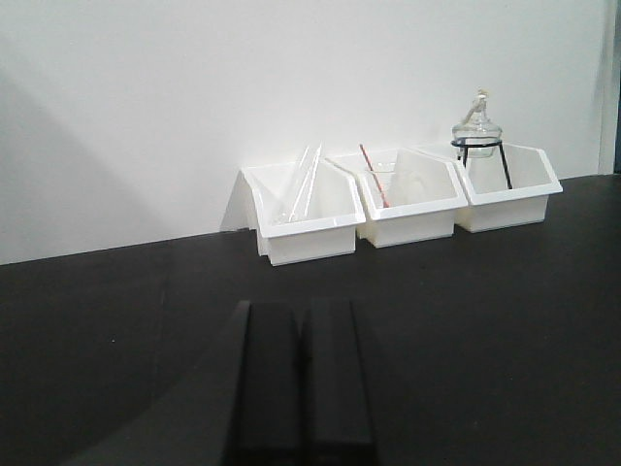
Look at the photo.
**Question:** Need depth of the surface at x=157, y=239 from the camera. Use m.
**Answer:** about 0.858 m

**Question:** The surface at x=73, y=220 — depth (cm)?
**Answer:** about 81.8 cm

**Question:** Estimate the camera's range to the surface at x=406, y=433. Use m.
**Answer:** about 0.072 m

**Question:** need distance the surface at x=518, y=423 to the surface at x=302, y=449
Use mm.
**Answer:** about 349 mm

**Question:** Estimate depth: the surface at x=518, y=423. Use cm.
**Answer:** about 35.8 cm

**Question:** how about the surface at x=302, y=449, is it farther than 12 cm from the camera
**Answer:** no

